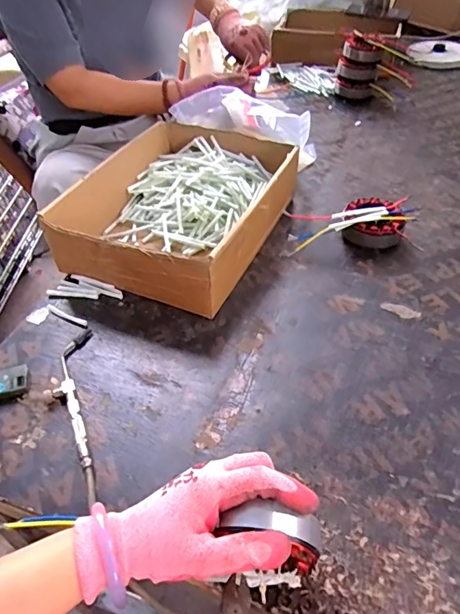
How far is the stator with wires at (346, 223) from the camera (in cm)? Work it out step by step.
Edges: (289, 236), (406, 222)
Real span ≈ 16.9 cm
Apparent span = √((406 - 289)² + (236 - 222)²) = 118 px
Focal length ≈ 470 px
Depth = focal length · real span / apparent span = 470 · 16.9 / 118 = 67.3 cm
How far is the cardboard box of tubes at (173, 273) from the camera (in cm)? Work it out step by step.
Edges: (40, 213), (242, 276)
Real span ≈ 30.7 cm
Apparent span = √((242 - 40)² + (276 - 213)²) = 212 px
Depth = focal length · real span / apparent span = 470 · 30.7 / 212 = 68.1 cm
